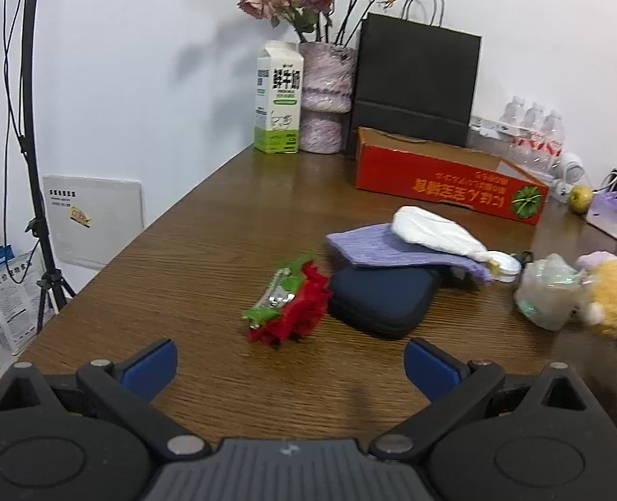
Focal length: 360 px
Figure out whether the point at (388, 60) or the point at (437, 361) is nearer the camera.
1. the point at (437, 361) 2. the point at (388, 60)
1.
Which is nearer to the camera, would you say: the point at (107, 288) or the point at (59, 74)?
1. the point at (59, 74) 2. the point at (107, 288)
2.
Straight-line distance, the point at (107, 288) to the point at (155, 195)?
1. 78.4 centimeters 2. 141.1 centimeters
1.
Does the point at (309, 127) appear closer to the camera than the point at (155, 195) in this picture?
1. Yes 2. No
1.
Please report the distance between the lens and the point at (50, 279).
1. 36.5 centimeters 2. 64.9 centimeters 3. 115.6 centimeters
2.
Compute the norm of the vector from the point at (388, 60) to the point at (59, 74).
1. 169.3 centimeters 2. 302.2 centimeters 3. 94.9 centimeters
3.
Between the point at (437, 361) and the point at (50, 279), how far is it?
1. 251.3 centimeters 2. 144.0 centimeters 3. 82.5 centimeters
3.
